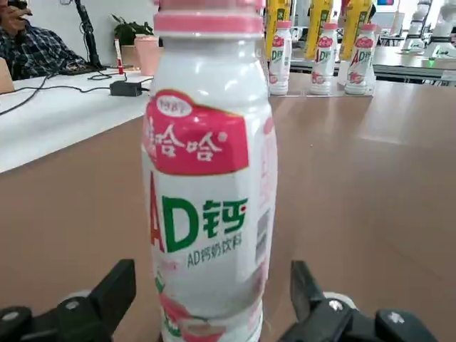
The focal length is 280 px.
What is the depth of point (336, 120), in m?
0.626
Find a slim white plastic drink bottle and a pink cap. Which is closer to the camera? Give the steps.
Slim white plastic drink bottle: at (209, 147), depth ≈ 9.8 cm
Pink cap: at (282, 24), depth ≈ 76.2 cm
Depths: 9.8 < 76.2
Closer: slim white plastic drink bottle
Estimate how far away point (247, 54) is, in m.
0.097
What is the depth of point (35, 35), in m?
1.122
